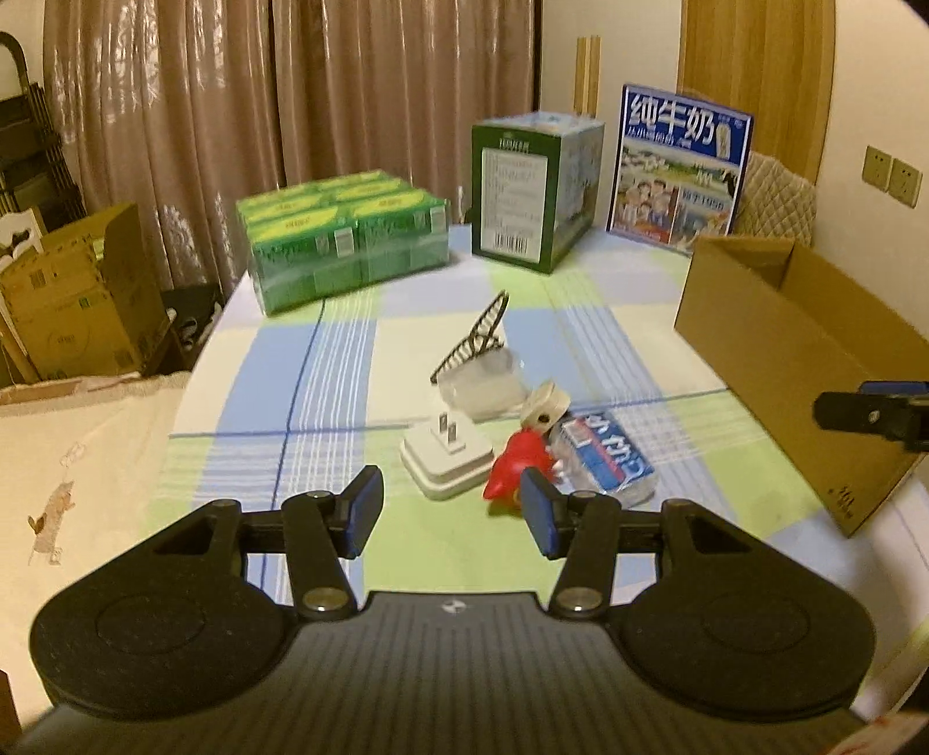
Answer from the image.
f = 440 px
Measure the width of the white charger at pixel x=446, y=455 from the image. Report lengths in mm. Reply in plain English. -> A gripper closing on the white charger at pixel x=446, y=455 needs an opening of about 63 mm.
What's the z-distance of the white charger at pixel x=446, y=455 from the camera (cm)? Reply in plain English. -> From where the picture was taken, the white charger at pixel x=446, y=455 is about 31.7 cm away.
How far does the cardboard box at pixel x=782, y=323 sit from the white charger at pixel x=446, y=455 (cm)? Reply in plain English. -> The 3D distance between the white charger at pixel x=446, y=455 and the cardboard box at pixel x=782, y=323 comes to 32.8 cm.
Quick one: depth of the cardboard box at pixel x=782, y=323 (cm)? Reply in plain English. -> Relative to the camera, the cardboard box at pixel x=782, y=323 sits at a depth of 31.7 cm.
